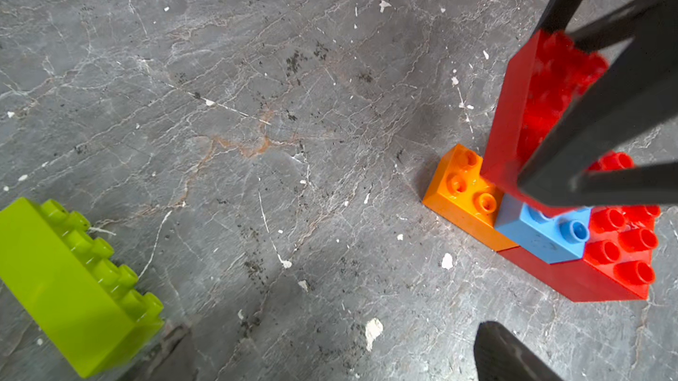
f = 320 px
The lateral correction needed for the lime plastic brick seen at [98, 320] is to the left.
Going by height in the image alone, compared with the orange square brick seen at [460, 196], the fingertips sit lower.
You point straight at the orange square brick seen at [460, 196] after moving 2.5 inches right and 0.1 inches up.
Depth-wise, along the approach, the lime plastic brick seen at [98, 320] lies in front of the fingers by 0.5 inches.
